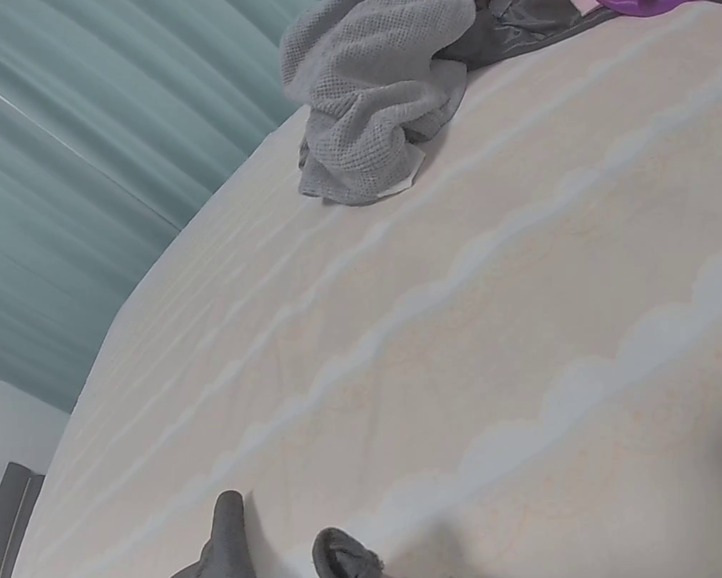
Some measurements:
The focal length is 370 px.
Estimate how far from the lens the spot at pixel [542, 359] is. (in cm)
10.6 centimeters
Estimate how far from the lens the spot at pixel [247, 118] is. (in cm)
135.5 centimeters
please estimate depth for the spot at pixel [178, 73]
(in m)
1.228 meters
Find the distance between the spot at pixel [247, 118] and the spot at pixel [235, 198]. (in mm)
782 millimeters
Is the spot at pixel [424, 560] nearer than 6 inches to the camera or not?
Yes
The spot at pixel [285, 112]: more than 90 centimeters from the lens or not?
Yes
